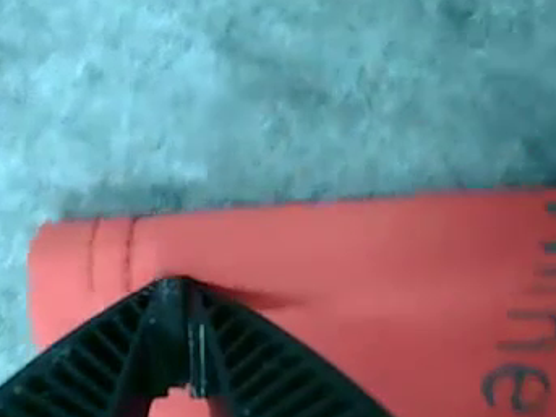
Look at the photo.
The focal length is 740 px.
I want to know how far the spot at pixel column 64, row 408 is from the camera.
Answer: 9.6 centimetres
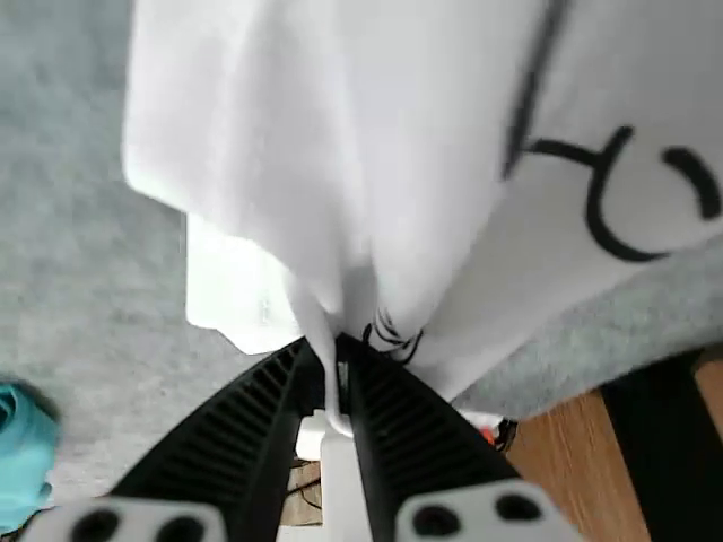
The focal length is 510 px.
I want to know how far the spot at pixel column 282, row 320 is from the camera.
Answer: 16.0 centimetres
